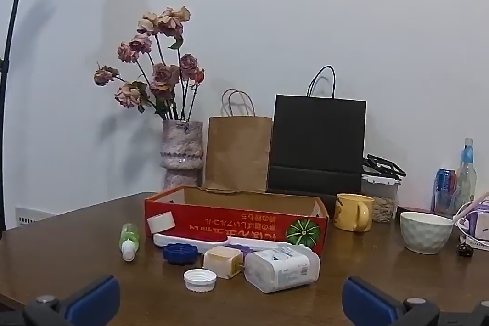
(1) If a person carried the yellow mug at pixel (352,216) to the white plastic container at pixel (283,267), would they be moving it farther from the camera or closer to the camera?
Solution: closer
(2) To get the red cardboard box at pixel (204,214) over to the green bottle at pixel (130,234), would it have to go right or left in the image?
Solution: left
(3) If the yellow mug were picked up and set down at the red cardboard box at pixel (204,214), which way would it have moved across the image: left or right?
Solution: left
